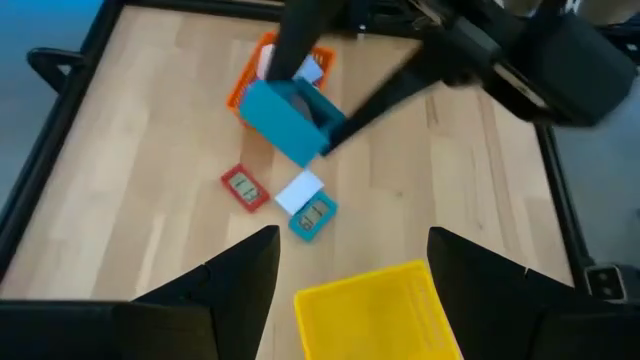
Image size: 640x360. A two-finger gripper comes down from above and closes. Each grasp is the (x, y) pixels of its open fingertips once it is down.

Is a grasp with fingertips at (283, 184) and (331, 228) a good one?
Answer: Yes

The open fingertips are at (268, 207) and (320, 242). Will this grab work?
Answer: Yes

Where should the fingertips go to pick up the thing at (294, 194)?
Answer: [[281, 185], [330, 229]]

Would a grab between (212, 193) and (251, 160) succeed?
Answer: Yes

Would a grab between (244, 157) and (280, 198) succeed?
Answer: No

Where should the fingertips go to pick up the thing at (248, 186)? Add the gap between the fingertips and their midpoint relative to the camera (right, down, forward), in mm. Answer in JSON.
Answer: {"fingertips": [[228, 202], [262, 177]], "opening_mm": 57, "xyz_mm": [-105, 9, 439]}

